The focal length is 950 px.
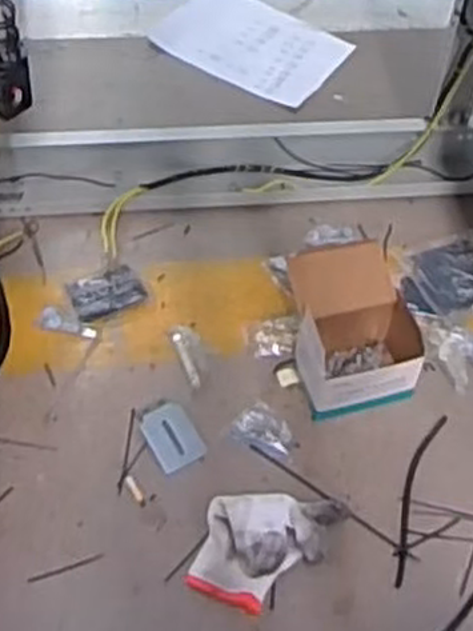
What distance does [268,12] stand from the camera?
159.6cm

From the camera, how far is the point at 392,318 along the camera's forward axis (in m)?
1.167

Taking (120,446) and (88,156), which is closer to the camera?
(120,446)

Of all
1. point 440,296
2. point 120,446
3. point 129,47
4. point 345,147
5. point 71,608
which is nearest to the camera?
point 71,608

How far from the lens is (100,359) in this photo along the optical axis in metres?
1.170

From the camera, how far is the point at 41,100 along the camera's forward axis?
56.44 inches

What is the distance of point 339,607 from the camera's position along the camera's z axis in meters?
1.016

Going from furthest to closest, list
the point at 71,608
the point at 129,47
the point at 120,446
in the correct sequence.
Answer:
the point at 129,47 → the point at 120,446 → the point at 71,608

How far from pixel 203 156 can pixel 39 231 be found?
0.827ft

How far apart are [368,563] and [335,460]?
0.124 metres

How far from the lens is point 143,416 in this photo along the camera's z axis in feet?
3.697

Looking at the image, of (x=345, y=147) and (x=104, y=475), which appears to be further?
(x=345, y=147)

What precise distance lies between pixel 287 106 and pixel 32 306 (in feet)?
1.744

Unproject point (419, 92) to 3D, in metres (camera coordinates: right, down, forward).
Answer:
(0.306, -0.372, 1.548)

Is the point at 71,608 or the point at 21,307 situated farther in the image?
the point at 21,307

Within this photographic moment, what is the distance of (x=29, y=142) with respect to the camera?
129.0 centimetres

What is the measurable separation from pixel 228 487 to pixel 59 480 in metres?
0.186

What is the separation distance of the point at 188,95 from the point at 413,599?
0.837m

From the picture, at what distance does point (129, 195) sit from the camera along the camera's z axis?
1.294 meters

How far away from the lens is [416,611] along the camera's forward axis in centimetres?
102.3

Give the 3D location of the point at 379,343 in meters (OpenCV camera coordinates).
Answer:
(0.178, 0.034, 1.190)

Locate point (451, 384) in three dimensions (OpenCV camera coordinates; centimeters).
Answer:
(26.5, 8.5, 117.7)

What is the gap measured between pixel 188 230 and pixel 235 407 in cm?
28.8
